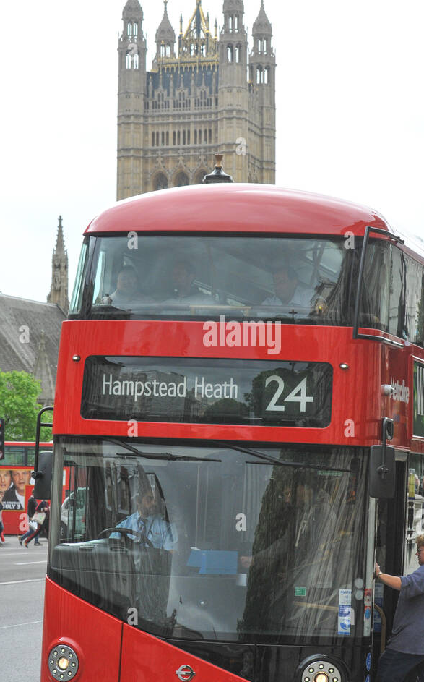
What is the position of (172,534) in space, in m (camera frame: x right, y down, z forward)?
(-0.25, 1.20, 8.41)

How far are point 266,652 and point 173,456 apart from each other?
133 centimetres

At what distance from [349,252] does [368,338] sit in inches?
23.3

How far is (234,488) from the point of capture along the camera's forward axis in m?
8.40

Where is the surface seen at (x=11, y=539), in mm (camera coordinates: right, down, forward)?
(-7175, 7099, 48662)

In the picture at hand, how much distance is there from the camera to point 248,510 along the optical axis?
8.35 meters

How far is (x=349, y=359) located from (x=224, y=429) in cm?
90

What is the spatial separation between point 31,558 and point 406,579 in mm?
25226

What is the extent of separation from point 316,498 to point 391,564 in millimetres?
1178

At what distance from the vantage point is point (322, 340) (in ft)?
27.8

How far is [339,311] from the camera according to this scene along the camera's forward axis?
8.56 m

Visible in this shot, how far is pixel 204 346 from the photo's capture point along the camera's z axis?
8.51 meters

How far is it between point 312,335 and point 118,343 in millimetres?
1235

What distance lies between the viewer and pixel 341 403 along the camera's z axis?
27.6ft

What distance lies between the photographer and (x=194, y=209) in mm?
8977

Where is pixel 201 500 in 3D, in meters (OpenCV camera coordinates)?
(-0.07, 0.99, 8.43)

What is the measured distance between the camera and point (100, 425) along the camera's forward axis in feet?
28.2

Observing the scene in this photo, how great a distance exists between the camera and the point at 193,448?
27.8 ft
